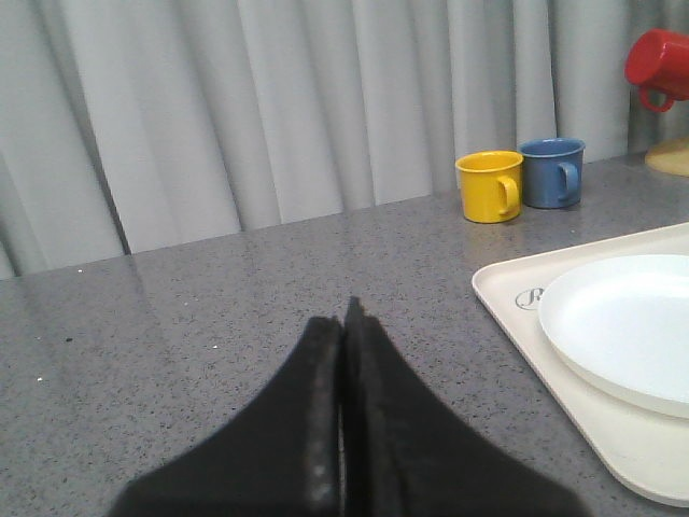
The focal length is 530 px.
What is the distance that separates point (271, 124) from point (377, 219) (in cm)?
18.6

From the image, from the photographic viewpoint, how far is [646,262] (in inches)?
17.74

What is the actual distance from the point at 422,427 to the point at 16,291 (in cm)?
74.2

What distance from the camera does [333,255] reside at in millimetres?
620

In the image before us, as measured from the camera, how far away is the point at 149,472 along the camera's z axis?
0.335m

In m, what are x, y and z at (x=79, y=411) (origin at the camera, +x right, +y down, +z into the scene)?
(-0.211, 0.141, 0.422)

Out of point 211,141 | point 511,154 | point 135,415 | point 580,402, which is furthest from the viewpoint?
point 211,141

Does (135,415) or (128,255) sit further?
(128,255)

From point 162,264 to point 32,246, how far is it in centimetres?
19.3

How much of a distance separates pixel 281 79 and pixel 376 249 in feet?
0.822

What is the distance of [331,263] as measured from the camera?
60.2 centimetres

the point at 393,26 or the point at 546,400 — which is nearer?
the point at 546,400

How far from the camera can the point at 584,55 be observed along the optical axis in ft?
2.367

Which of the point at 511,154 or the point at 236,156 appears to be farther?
the point at 236,156

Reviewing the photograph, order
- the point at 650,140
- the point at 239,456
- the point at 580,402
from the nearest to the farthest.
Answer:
the point at 239,456, the point at 580,402, the point at 650,140

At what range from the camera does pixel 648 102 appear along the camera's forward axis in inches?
27.13

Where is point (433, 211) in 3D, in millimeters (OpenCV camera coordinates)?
(116, -30, 699)

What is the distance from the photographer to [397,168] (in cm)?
74.3

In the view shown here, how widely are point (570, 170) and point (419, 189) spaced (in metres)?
0.215

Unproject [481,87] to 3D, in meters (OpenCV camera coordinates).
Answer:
(0.183, -0.197, 0.713)

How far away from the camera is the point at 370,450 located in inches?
3.04

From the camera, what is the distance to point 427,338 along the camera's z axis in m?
0.435

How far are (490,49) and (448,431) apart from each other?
0.708 metres
